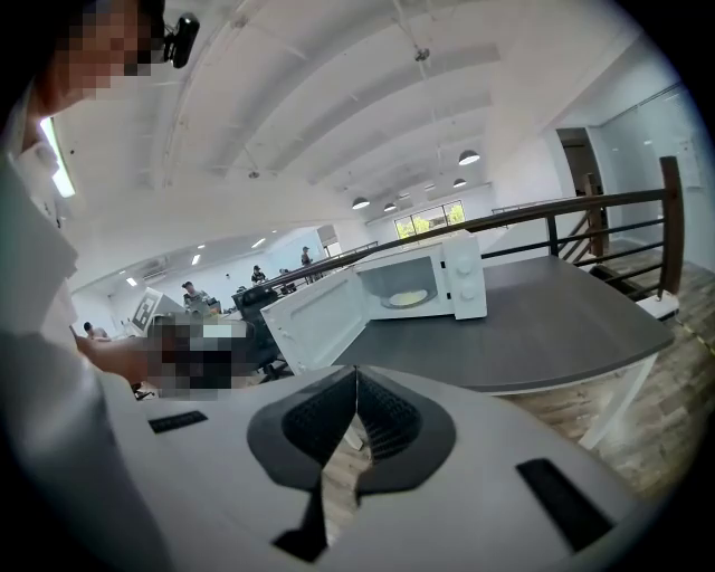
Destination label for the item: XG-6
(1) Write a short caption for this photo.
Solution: A gripper facing a white microwave in an office
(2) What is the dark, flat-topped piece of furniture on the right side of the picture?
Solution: It is a table with a dark top and pale legs.
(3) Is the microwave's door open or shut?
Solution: Open
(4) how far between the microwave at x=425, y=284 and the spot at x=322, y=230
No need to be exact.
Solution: 20ft
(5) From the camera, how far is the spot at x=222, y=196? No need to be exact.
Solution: 10ft
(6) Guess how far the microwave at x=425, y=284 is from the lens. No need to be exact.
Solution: 2ft
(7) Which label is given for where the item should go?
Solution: The item should go to the place labelled XG-6.
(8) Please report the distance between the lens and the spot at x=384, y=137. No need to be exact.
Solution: 12ft
